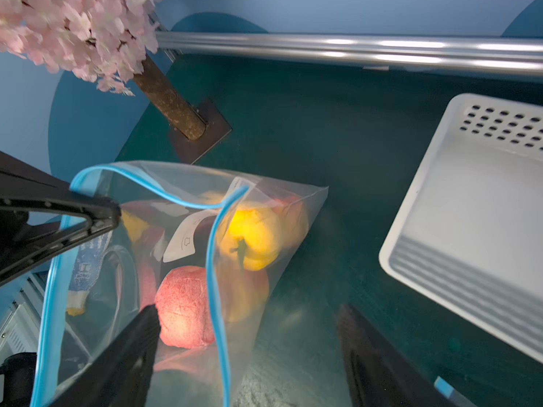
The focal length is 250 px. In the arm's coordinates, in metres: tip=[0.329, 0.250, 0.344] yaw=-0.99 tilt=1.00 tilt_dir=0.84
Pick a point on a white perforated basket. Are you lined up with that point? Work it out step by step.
White perforated basket: at (489, 240)
Spot straight below the gripper: (327, 323)
Error right in the picture ≈ 0.223 m
Error up in the picture ≈ 0.093 m
Picture right, in the arm's axes = (cos(yaw), sin(yaw)) = (cos(-0.99), sin(-0.99)) = (0.549, -0.836)
Picture up, in the arm's axes = (-sin(yaw), cos(yaw)) = (0.836, 0.549)
Move = error right * picture right + error up * picture up = 0.223 * (0.549, -0.836) + 0.093 * (0.836, 0.549) = (0.200, -0.135) m
Target = tip + move = (0.329, 0.250) + (0.200, -0.135) = (0.529, 0.115) m
Distance to move = sqrt(0.200^2 + (-0.135)^2) = 0.241 m
Lined up (within 0.02 m)? 0.241 >= 0.02, so no
